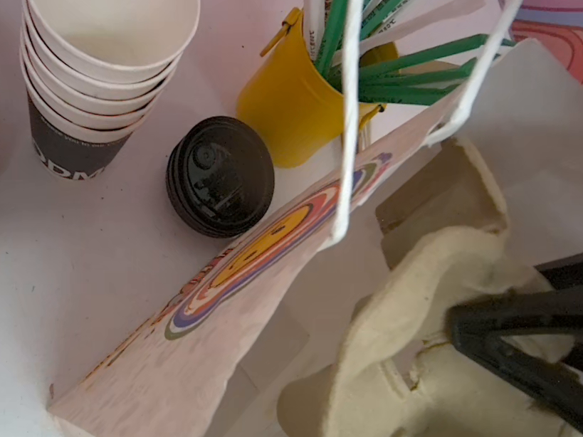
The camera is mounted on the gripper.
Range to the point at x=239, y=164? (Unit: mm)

About 406 millimeters

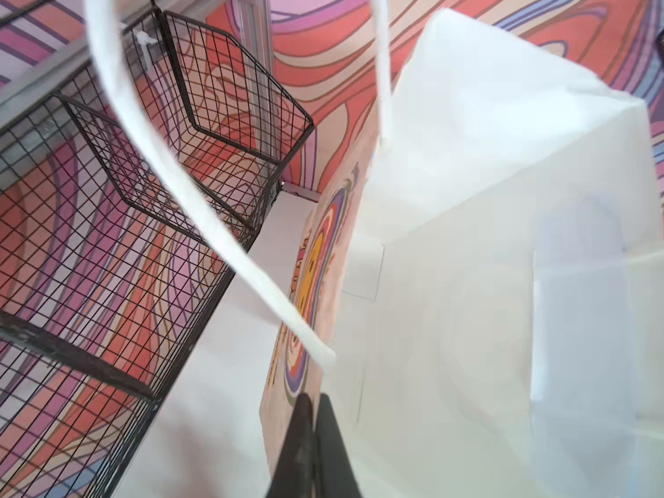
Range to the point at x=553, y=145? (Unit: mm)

About 184 millimeters

